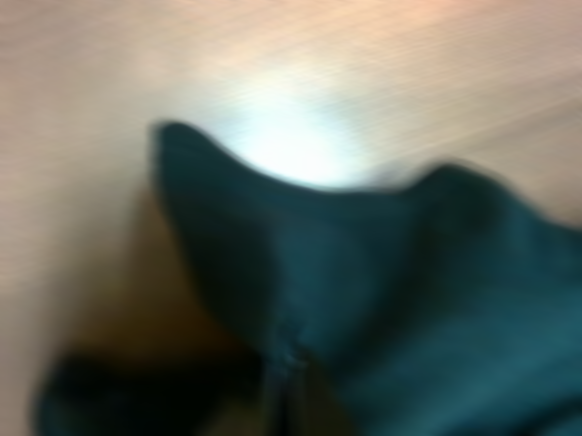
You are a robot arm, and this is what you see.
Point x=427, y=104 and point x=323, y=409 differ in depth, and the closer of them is point x=323, y=409.
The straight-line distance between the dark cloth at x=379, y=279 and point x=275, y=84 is 5 inches.
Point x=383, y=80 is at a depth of 10 inches.
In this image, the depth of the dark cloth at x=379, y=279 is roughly 9 inches.
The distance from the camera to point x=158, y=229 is 9 inches.
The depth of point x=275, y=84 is 9 inches.
